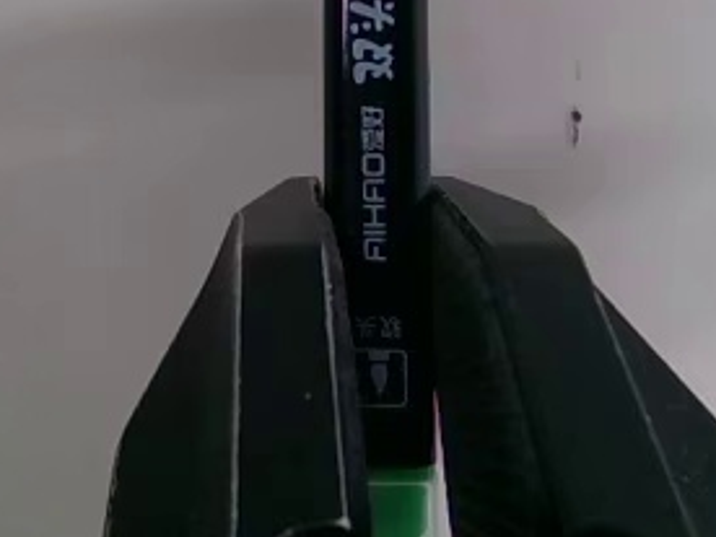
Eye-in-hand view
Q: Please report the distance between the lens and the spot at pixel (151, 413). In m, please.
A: About 0.066 m.
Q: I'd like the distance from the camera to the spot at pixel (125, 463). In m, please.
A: I'd estimate 0.064 m.
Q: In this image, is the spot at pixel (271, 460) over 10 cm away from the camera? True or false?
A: False
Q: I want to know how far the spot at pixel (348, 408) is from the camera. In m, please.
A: 0.067 m, roughly.
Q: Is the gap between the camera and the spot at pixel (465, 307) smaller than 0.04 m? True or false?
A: False
